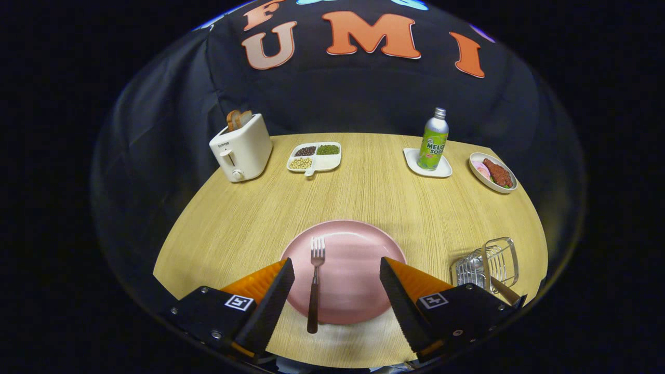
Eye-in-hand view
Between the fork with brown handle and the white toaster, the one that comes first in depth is the fork with brown handle.
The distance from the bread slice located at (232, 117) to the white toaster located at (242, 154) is 15.9 cm.
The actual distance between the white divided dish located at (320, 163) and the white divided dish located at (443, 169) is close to 35.5 cm.
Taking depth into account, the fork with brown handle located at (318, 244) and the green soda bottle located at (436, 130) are 38.4 cm apart.
